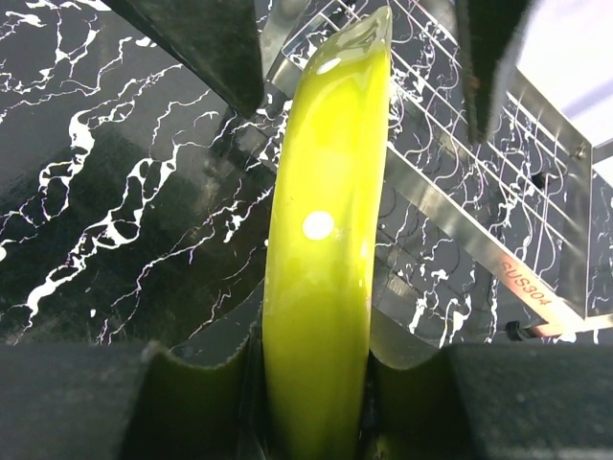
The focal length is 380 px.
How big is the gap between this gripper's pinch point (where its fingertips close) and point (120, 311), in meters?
0.155

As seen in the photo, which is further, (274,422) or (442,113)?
(442,113)

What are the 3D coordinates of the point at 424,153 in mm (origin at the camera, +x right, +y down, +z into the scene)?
(136, -95, 446)

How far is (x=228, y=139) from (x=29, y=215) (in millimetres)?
157

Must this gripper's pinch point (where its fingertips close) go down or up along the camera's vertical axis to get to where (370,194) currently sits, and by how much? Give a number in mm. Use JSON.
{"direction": "up", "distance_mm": 28}

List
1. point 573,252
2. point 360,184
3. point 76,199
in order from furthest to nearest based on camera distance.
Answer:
point 573,252
point 76,199
point 360,184

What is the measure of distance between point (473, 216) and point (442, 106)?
0.149 m

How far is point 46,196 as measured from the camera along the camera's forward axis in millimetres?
244

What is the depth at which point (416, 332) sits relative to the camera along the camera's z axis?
34.6 cm

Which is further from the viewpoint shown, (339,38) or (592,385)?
(339,38)

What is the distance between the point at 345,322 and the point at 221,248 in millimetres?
225

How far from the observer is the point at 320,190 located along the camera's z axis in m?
0.077

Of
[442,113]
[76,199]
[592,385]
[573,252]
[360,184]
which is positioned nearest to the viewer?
[592,385]

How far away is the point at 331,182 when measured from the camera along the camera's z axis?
77mm

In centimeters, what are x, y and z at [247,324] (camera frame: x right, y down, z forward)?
(-1.6, 2.2, 9.3)

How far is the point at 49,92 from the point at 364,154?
0.290m

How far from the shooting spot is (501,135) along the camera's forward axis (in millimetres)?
510

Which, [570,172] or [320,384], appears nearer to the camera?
[320,384]

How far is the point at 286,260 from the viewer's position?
7.8 cm

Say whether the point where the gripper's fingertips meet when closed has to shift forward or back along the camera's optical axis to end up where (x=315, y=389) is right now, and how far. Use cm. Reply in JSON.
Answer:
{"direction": "back", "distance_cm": 7.2}

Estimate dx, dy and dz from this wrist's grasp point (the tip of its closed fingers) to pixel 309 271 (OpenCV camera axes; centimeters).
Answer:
(0.2, -1.2, -7.3)

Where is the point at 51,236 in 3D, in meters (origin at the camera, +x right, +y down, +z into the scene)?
(-0.166, 0.001, 0.238)

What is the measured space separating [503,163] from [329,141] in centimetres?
50.2

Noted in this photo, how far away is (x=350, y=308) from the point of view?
0.076 m

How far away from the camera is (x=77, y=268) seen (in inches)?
9.37

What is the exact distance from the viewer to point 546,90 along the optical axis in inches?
23.52

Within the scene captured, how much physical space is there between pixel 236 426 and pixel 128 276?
215 mm
